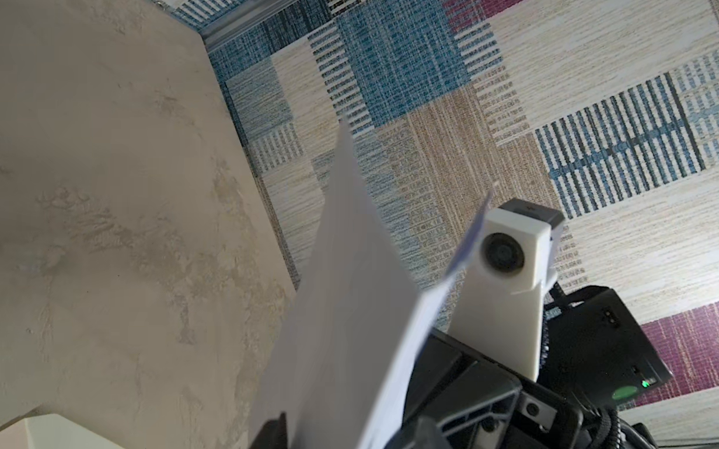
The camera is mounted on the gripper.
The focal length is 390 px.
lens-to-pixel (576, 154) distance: 68 centimeters
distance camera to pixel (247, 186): 71 centimeters
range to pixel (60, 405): 29 centimeters
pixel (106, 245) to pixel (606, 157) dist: 74 centimeters
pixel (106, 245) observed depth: 38 centimeters
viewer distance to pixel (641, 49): 64 centimeters
